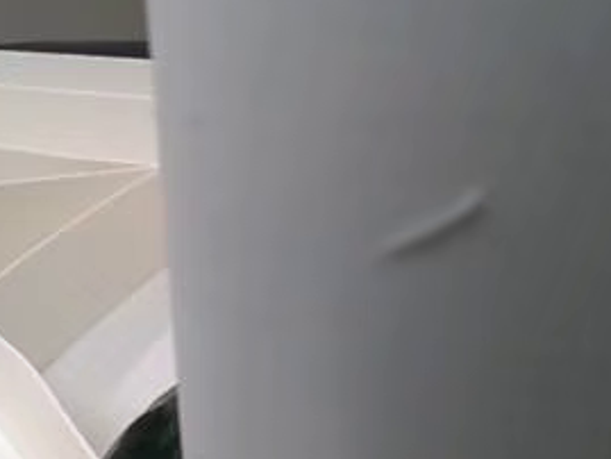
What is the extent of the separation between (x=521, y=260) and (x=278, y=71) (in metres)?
0.02

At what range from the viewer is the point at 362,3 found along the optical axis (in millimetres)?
46

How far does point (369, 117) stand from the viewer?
48 millimetres

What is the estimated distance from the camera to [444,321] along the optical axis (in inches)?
1.95

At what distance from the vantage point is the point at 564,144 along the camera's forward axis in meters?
0.04

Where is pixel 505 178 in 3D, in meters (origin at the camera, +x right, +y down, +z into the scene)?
(0.010, -0.003, 0.046)

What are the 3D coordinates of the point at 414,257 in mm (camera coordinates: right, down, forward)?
(6, 2, 49)

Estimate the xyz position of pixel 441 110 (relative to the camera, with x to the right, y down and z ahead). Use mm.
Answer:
(7, -6, 46)

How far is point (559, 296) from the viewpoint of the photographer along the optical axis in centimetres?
4.8

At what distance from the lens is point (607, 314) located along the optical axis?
4.8 cm

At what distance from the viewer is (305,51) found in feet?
0.16

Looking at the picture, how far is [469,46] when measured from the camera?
0.146 ft

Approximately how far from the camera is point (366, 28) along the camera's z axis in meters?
0.05
